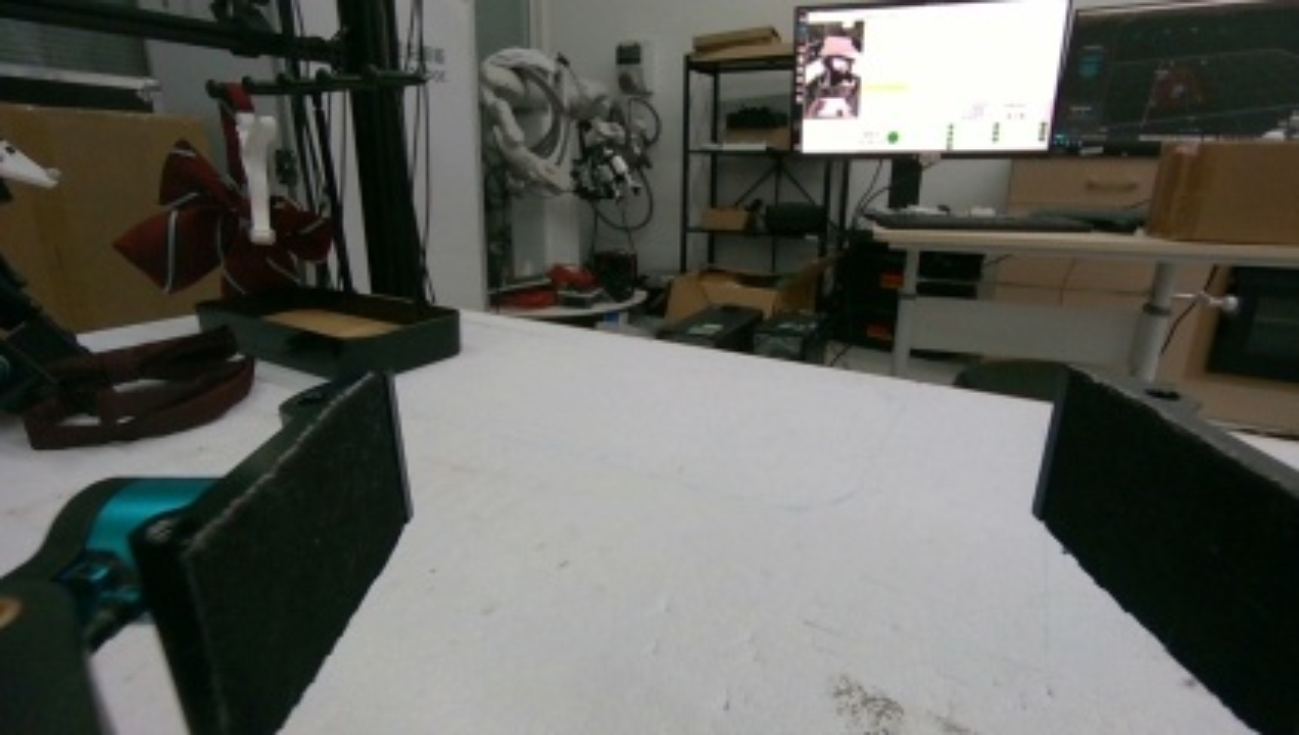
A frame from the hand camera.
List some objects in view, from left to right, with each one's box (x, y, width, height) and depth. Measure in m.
white desk: [0, 312, 1244, 423], 0.252 m
cardboard box: [0, 104, 221, 227], 1.378 m
dark red bow tie: [113, 141, 221, 156], 0.508 m
black tray: [196, 288, 264, 89], 0.417 m
cardboard box: [665, 257, 171, 68], 2.750 m
black metal shelf: [680, 52, 172, 221], 3.042 m
cardboard box: [692, 24, 89, 28], 2.718 m
cardboard box: [702, 208, 49, 25], 3.157 m
cardboard box: [723, 126, 67, 24], 3.010 m
computer monitor: [793, 0, 279, 156], 1.545 m
black keyboard: [867, 211, 227, 22], 1.482 m
white desk: [873, 227, 426, 153], 1.753 m
black keyboard: [1029, 208, 120, 25], 1.435 m
computer monitor: [1054, 0, 245, 156], 1.483 m
cardboard box: [1146, 141, 153, 104], 1.179 m

